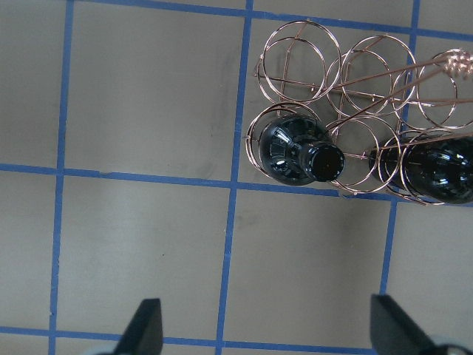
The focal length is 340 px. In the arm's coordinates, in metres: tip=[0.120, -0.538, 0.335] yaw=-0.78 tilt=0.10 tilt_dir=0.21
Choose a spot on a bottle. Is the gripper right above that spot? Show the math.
Bottle: at (319, 162)
Where the gripper would land: (236, 213)
Error right in the image ~ 0.048 m
Error up in the image ~ 0.066 m
Image right, in the arm's axes = (cos(yaw), sin(yaw)) = (cos(-0.78), sin(-0.78)) = (0.711, -0.703)
Image up, in the arm's axes = (-sin(yaw), cos(yaw)) = (0.703, 0.711)
Move = error right * image right + error up * image up = 0.048 * (0.711, -0.703) + 0.066 * (0.703, 0.711) = (0.081, 0.013) m
Target = tip + move = (0.120, -0.538) + (0.081, 0.013) = (0.201, -0.525) m
Distance to move = sqrt(0.081**2 + 0.013**2) = 0.082 m
Lined up (within 0.02 m)? 0.082 >= 0.02, so no
